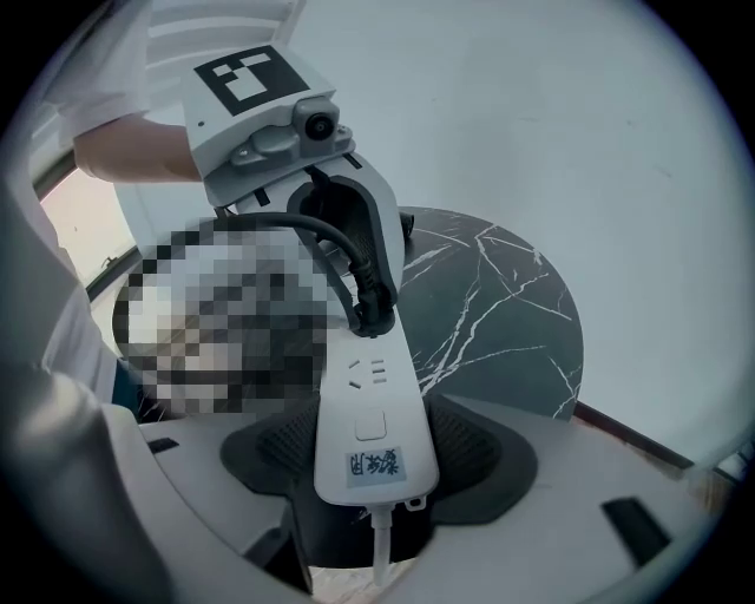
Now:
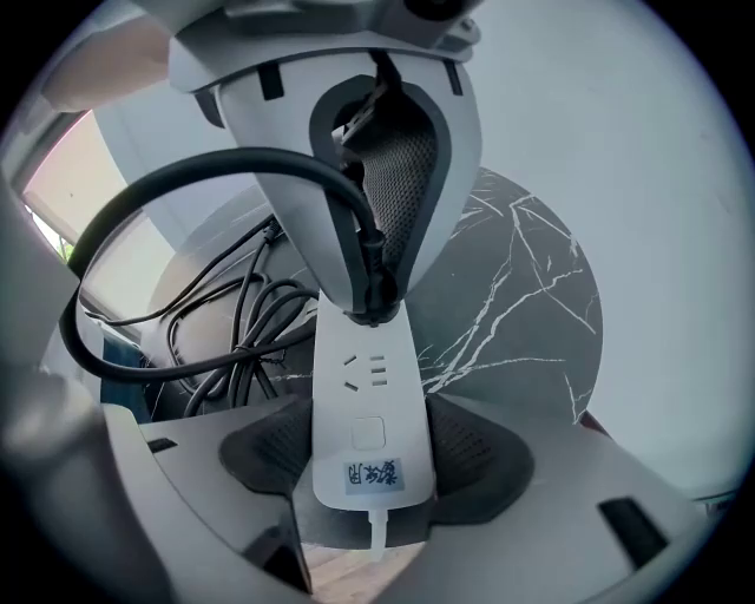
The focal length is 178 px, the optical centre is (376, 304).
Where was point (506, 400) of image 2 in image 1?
[498, 386]
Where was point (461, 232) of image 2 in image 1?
[434, 265]
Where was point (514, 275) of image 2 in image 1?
[484, 289]
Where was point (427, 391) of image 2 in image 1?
[423, 388]
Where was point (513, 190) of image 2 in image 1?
[478, 224]
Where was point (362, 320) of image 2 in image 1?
[363, 333]
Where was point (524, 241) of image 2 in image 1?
[490, 262]
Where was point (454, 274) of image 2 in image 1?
[432, 296]
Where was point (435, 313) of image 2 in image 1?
[420, 326]
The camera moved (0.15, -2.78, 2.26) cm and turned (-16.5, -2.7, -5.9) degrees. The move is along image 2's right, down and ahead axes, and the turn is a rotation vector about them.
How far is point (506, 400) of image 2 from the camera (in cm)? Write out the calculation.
Match in image 1: (498, 386)
Lens distortion: too large to triangulate
Estimated depth ≈ 9.4 cm
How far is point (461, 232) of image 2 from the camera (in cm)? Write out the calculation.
Match in image 1: (434, 265)
Lens distortion: too large to triangulate
Estimated depth ≈ 18.9 cm
